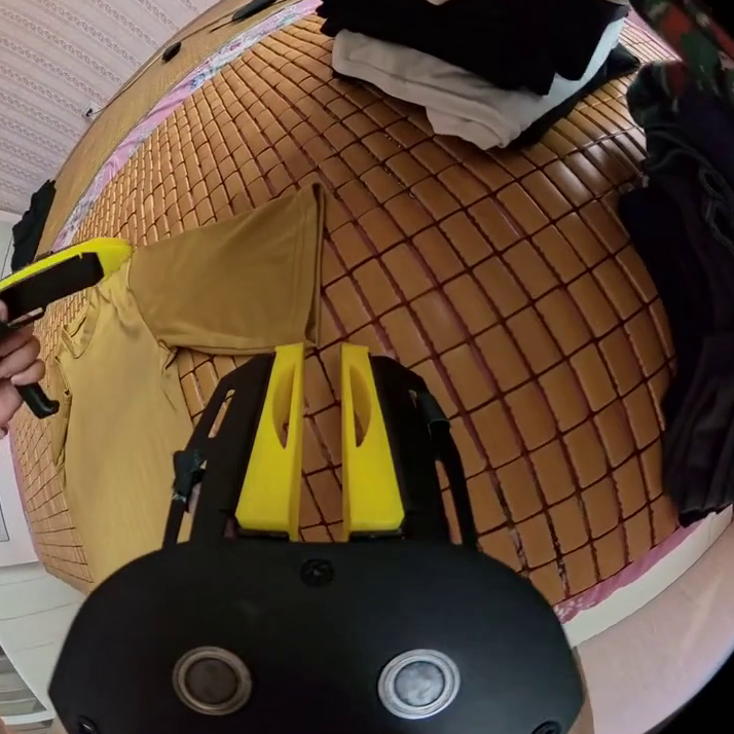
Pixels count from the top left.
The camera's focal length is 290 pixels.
nearer the camera? the point at (174, 132) or the point at (317, 174) Answer: the point at (317, 174)
nearer the camera? the point at (92, 520) or the point at (318, 535) Answer: the point at (318, 535)
nearer the camera? the point at (301, 196) or the point at (515, 330) Answer: the point at (515, 330)
Along the viewing direction, how far away is the point at (535, 534)? No need to be exact. Answer: 0.17 m
What's the spatial distance between the point at (535, 534) and the point at (318, 535)? No need to be exact. Answer: 0.16 m
Estimate the true distance between the point at (174, 132) and the point at (515, 330). No need to be exact. Answer: 0.61 m
